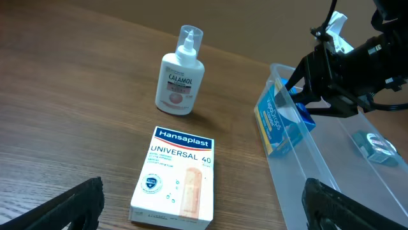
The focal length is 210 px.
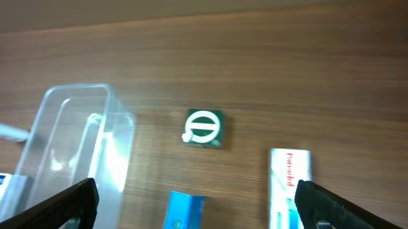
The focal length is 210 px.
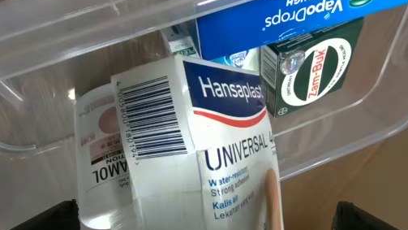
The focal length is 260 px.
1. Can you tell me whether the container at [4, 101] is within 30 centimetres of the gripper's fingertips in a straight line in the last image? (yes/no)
Yes.
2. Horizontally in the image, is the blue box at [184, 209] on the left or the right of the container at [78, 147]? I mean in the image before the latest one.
right
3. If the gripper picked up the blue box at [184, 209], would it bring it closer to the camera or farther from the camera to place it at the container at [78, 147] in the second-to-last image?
farther
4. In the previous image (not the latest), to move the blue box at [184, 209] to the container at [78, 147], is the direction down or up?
up
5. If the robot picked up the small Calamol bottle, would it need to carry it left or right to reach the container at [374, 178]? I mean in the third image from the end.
right
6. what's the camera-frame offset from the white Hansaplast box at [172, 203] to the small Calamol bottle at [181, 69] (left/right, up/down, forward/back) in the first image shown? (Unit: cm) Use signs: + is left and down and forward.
[0.0, -15.0, 8.4]
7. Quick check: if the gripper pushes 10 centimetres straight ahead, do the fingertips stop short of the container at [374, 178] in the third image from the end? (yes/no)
Yes.
